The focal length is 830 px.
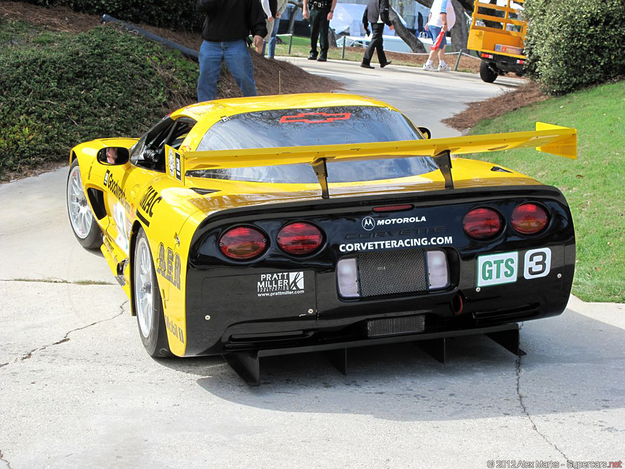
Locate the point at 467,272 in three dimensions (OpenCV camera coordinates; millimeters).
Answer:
(725, 176, 3904)

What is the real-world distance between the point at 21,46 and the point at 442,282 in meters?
8.82

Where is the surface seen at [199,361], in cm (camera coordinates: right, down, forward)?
(-59, 67, 438)

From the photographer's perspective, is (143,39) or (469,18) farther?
(469,18)

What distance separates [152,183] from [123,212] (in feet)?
2.09

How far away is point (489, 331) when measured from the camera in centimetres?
411

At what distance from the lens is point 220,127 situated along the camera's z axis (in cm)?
479

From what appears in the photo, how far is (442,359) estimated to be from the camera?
13.7 ft

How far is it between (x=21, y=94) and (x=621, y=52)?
27.3ft

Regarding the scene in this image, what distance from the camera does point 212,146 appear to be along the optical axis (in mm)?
4707

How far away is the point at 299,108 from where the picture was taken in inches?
194

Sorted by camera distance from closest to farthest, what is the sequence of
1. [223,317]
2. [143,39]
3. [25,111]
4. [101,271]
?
[223,317] < [101,271] < [25,111] < [143,39]

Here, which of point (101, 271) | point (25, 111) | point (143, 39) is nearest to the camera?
point (101, 271)

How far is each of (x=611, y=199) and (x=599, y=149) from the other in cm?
157

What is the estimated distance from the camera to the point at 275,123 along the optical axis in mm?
4738

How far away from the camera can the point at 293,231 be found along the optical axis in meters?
3.72

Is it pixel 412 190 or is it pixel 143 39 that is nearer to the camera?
pixel 412 190

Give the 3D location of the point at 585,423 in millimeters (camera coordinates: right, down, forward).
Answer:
(1161, 803, 3543)

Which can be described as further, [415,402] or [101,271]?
[101,271]

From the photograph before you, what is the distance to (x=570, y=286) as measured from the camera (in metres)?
4.17

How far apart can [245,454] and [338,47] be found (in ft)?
90.3

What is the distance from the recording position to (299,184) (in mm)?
4199

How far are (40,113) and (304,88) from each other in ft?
18.9
